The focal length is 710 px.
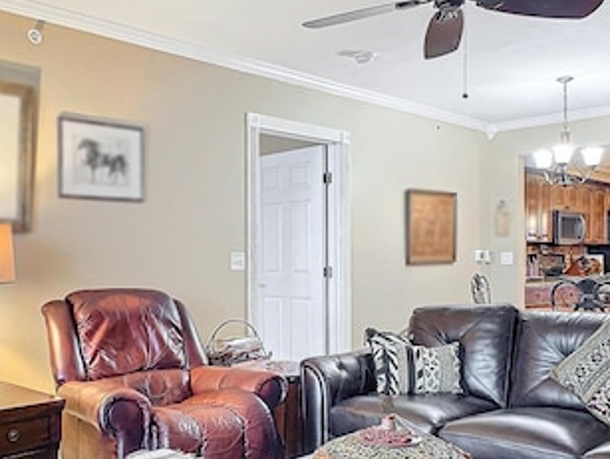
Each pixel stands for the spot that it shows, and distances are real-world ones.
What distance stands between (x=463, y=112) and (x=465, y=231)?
112cm

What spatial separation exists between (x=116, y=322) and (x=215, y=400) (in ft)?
2.14

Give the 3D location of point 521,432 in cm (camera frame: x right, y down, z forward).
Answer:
(87, 82, 290)

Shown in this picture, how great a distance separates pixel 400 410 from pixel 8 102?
2.46 meters

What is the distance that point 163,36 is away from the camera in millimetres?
4224

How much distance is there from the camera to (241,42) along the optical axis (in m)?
4.39

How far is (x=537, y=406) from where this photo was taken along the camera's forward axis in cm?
340

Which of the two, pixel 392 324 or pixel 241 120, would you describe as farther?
pixel 392 324

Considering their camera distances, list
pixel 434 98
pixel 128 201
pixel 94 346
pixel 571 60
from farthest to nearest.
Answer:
1. pixel 434 98
2. pixel 571 60
3. pixel 128 201
4. pixel 94 346

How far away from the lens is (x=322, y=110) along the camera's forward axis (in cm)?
542

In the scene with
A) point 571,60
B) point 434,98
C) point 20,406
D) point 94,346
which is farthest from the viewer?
point 434,98

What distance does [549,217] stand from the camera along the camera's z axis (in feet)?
28.4

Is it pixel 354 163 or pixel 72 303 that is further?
pixel 354 163

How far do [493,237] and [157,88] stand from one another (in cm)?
395

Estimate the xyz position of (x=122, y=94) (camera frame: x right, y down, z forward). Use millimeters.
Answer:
(-1060, -777, 4087)

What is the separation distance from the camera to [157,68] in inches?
168

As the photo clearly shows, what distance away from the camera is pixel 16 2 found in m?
3.59

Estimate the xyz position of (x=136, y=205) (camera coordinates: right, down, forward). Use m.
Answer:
(-1.00, -0.14, 4.14)

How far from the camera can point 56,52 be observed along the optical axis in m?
3.79

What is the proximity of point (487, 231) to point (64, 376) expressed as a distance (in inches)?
190

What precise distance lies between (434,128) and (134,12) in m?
3.41

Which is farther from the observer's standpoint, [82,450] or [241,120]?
[241,120]

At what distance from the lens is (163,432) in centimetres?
286
